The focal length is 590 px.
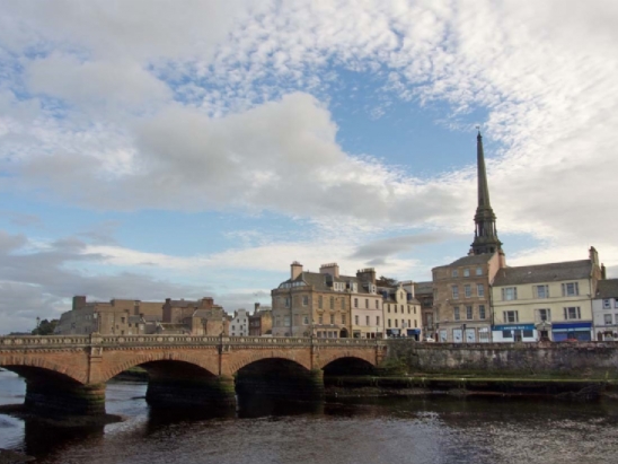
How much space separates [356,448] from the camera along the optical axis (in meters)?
33.6

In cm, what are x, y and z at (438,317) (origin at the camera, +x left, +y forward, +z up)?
(-1692, 7684, -1125)

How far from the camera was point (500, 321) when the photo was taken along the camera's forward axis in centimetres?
7198

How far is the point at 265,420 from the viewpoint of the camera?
44247 mm

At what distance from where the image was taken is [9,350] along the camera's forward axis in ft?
127

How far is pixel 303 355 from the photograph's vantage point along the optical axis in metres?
59.0

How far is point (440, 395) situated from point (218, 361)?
21689 millimetres

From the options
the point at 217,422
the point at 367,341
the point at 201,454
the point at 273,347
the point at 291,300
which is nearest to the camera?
the point at 201,454

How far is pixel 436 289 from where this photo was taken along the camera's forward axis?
77.1 metres

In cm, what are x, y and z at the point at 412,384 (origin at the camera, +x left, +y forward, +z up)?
(-1073, 6101, -1584)

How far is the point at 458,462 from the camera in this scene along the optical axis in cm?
2970

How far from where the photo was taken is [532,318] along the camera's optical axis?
7004cm

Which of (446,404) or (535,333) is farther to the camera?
(535,333)

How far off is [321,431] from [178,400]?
20617mm

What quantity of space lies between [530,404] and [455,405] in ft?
20.3

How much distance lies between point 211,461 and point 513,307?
50.0 metres

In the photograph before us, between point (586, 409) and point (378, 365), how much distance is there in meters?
25.7

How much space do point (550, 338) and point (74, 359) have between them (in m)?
52.6

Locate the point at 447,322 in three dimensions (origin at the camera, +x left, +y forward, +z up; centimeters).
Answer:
(-1782, 7564, -1165)

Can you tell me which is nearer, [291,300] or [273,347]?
[273,347]

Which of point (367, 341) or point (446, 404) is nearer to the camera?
point (446, 404)

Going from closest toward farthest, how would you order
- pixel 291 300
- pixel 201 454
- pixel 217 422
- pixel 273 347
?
1. pixel 201 454
2. pixel 217 422
3. pixel 273 347
4. pixel 291 300

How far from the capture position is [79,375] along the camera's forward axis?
42067 millimetres
